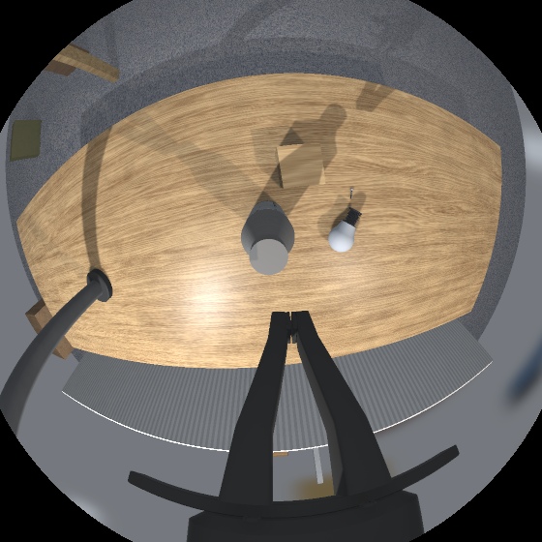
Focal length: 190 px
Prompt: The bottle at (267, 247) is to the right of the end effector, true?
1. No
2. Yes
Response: 1

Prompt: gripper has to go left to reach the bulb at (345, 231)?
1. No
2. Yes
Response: 1

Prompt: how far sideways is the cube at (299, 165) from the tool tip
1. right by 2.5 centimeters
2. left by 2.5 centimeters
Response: 1

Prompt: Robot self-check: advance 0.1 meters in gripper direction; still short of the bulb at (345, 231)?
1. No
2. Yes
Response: 2

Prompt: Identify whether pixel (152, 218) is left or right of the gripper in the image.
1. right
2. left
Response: 2

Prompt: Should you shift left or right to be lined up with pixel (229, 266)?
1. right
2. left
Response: 2

